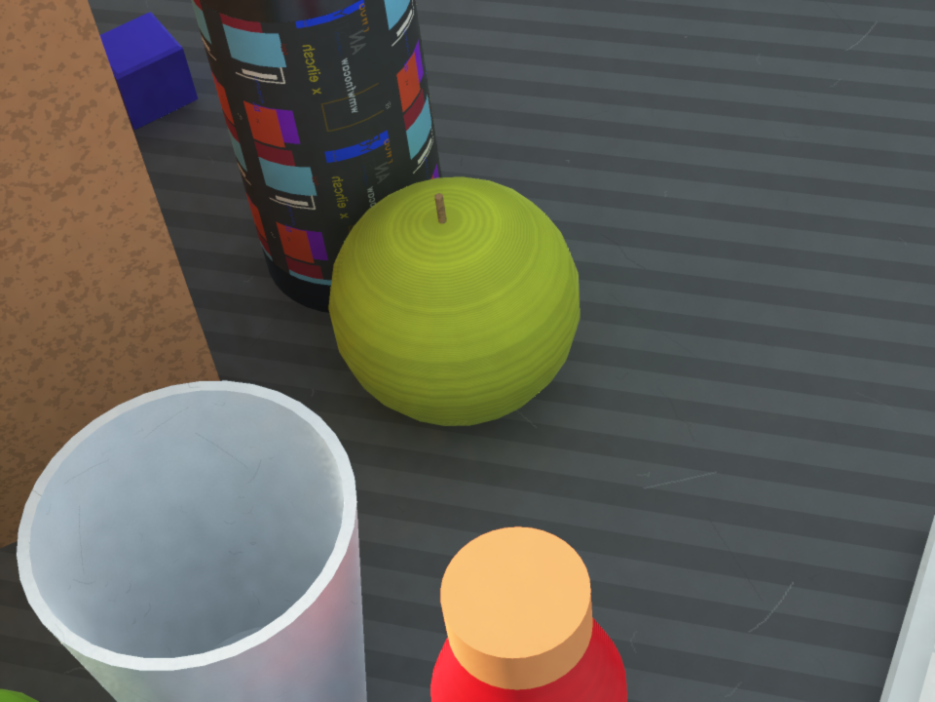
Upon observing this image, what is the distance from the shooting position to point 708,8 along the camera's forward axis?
62.6 centimetres

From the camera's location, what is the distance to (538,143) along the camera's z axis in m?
0.59

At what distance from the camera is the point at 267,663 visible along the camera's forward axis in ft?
1.17

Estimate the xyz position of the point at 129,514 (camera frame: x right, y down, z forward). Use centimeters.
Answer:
(-8.8, 4.3, 41.0)

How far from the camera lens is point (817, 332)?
0.52 meters

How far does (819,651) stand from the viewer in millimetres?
444

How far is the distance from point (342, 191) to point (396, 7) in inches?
2.51

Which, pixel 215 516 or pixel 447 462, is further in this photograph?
pixel 447 462

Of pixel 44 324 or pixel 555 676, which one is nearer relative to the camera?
pixel 555 676

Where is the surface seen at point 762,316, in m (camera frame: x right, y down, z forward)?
(0.098, -0.012, 0.523)

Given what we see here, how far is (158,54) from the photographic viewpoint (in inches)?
23.44

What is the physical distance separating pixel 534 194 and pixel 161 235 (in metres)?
0.18

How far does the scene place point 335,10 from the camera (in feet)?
1.46

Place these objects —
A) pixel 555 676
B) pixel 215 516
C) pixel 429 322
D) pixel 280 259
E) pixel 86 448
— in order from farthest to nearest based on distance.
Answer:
pixel 280 259
pixel 429 322
pixel 215 516
pixel 86 448
pixel 555 676

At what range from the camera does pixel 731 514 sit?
0.47 m

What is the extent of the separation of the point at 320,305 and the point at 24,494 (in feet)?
0.39

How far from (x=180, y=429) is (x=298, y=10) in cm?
12.4
